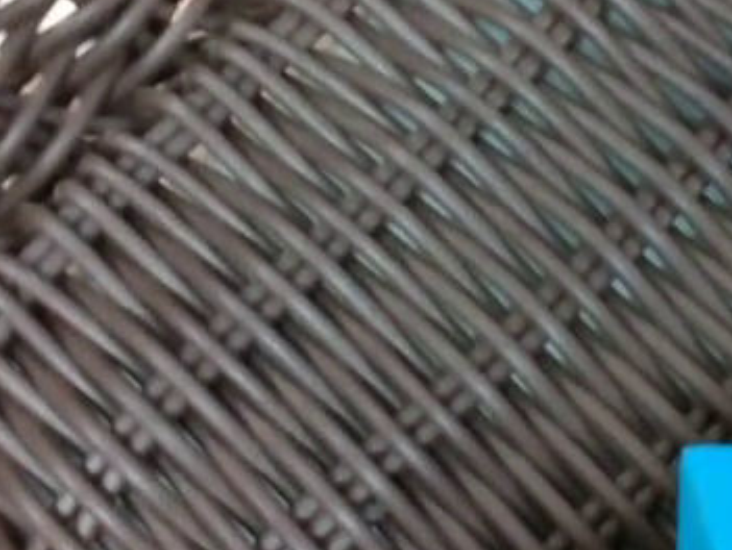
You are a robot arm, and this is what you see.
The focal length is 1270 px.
Query: Which is closer to where the photo was taken from, the spot at pixel <99, 236> or the spot at pixel <710, 538>?
Result: Should be the spot at pixel <710, 538>.
Query: Can you estimate how far the spot at pixel <332, 473> is from the spot at pixel <549, 263> in millimeters?
Result: 37 mm
Query: Looking at this photo, what's the depth of the spot at pixel <549, 263> in millimeters?
Result: Estimated at 154 mm.
